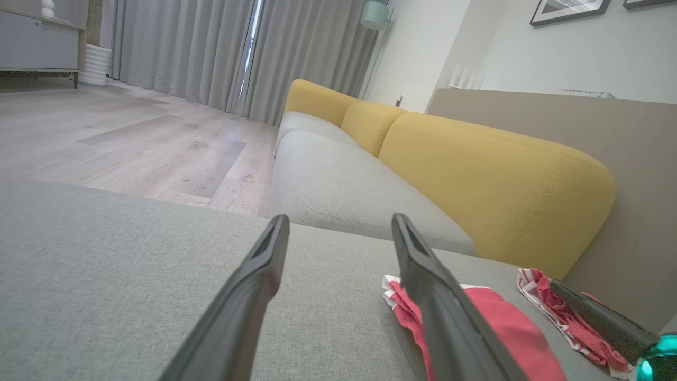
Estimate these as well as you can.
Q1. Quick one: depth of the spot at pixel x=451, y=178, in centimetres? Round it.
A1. Estimated at 98 cm.

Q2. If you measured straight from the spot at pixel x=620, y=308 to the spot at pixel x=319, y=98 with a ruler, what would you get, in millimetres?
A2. They're about 2600 mm apart.

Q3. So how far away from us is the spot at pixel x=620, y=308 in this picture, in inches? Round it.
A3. Roughly 26 in from the viewpoint.

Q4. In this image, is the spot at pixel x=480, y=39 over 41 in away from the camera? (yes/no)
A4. Yes.

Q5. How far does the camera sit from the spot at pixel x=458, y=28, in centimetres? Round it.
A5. Somewhere near 168 cm.

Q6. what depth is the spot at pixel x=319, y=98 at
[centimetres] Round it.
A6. Around 266 cm.

